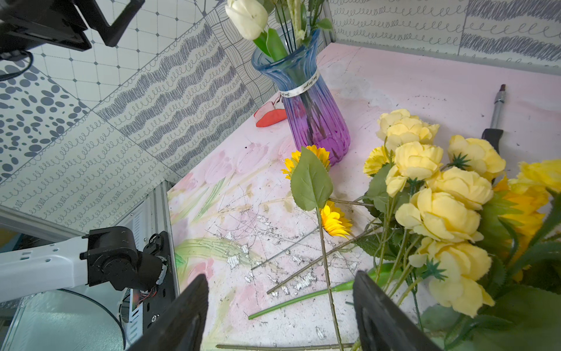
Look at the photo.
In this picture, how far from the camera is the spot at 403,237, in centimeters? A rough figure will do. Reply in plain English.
Measured from the camera, the spot at 403,237 is 22 cm away.

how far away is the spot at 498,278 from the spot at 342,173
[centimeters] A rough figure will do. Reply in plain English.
A straight line from the spot at 342,173 to the spot at 498,278 would be 23 cm long.

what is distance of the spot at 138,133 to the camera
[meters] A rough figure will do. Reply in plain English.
The spot at 138,133 appears at a camera distance of 0.55 m.

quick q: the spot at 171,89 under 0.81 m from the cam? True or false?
true

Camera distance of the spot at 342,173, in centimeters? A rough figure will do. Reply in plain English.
From the lens, the spot at 342,173 is about 37 cm away.

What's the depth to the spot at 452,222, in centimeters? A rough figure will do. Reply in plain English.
The spot at 452,222 is at a depth of 17 cm.

